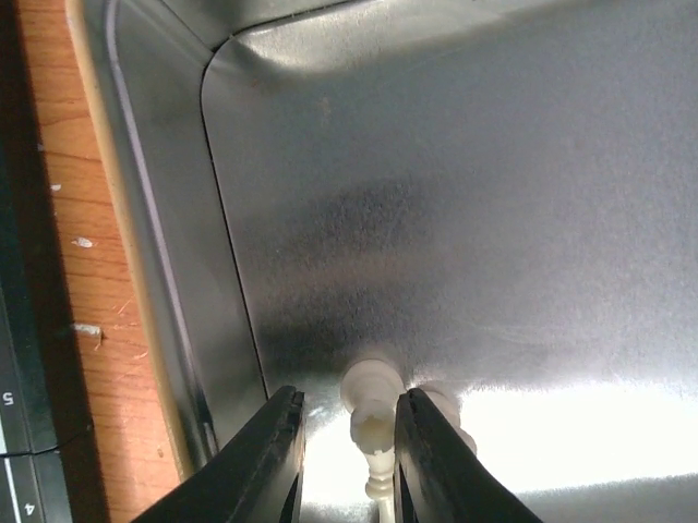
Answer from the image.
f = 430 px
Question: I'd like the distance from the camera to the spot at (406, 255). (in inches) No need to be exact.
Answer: Looks like 5 inches.

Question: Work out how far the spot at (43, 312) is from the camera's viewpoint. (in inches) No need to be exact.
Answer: It's roughly 5 inches from the lens.

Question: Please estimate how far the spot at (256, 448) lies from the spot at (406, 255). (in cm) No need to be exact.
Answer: The distance is about 7 centimeters.

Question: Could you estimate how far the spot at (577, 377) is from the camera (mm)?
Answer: Depth: 120 millimeters.

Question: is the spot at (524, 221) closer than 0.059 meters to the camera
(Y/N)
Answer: N

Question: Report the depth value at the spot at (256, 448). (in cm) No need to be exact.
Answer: The spot at (256, 448) sits about 6 centimeters away.

